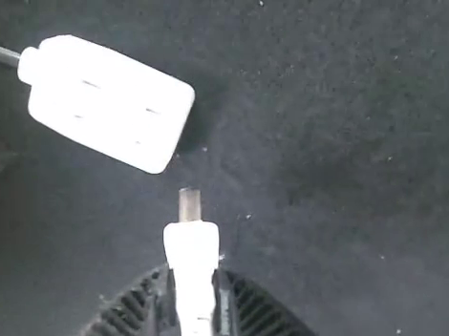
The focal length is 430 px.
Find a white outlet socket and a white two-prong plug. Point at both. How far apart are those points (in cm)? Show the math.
White outlet socket: pixel (105, 100), depth ≈ 14.0 cm
White two-prong plug: pixel (193, 250), depth ≈ 12.9 cm
Difference in the image plane ≈ 5.6 cm
Depth difference = 14.0 - 12.9 = 1.1 cm
Straight-line distance = sqrt(difference in the image plane^2 + depth difference^2) = sqrt(5.6^2 + 1.1^2) = 5.7 cm
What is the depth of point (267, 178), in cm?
16.8
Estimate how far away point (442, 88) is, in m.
0.146
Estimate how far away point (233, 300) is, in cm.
11.8
